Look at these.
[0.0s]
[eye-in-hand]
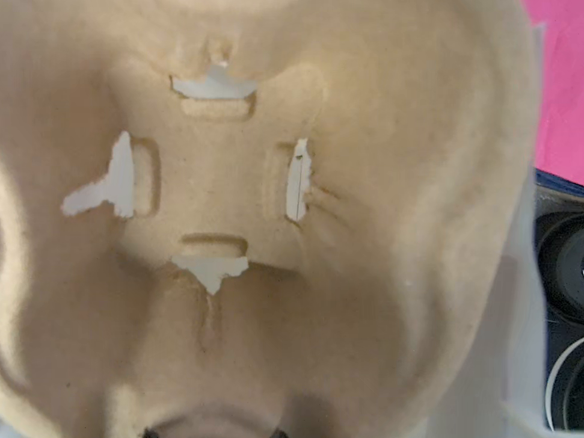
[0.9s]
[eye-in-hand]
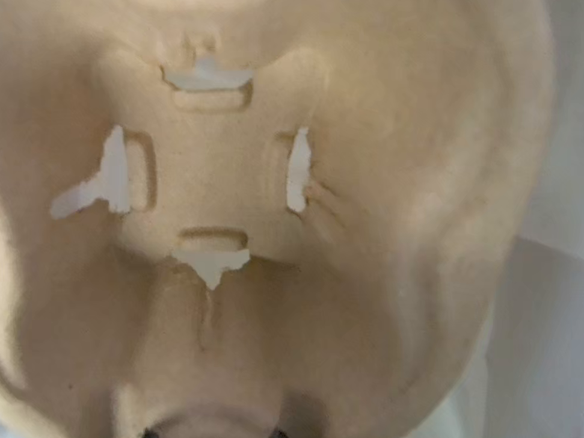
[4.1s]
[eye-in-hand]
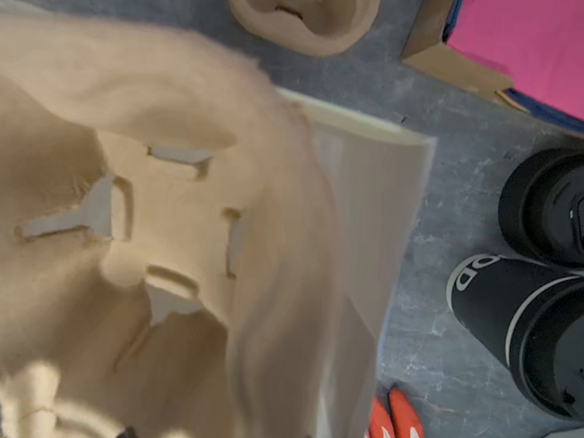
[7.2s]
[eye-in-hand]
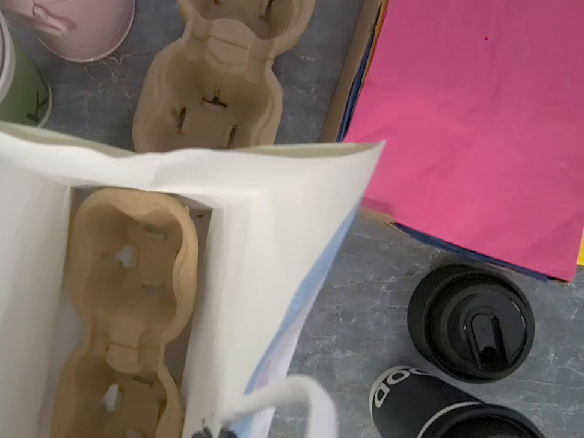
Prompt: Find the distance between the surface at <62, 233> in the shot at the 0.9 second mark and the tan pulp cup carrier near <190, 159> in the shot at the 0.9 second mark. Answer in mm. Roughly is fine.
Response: It's about 36 mm.

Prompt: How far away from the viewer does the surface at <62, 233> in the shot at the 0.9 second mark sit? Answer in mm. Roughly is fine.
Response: Maybe 80 mm.

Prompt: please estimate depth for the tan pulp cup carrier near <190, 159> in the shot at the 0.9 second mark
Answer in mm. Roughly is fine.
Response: Roughly 101 mm.

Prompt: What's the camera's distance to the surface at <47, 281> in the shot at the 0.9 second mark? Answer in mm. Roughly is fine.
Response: 77 mm or so.

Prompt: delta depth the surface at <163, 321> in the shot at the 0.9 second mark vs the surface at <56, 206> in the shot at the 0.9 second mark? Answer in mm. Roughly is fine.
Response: That's about 21 mm.

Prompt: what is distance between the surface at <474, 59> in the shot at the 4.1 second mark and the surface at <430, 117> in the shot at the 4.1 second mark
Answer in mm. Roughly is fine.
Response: Estimated: 63 mm.

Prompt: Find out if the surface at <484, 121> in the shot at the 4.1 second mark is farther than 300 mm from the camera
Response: Yes.

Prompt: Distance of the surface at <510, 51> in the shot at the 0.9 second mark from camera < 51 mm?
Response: No.

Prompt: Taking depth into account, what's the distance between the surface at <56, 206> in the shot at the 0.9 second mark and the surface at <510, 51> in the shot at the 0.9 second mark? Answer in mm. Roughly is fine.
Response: 83 mm

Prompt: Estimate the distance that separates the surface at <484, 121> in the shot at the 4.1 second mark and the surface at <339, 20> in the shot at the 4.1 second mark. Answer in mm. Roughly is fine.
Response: Approximately 152 mm.

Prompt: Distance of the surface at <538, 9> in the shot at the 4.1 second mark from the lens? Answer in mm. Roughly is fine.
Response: About 313 mm.

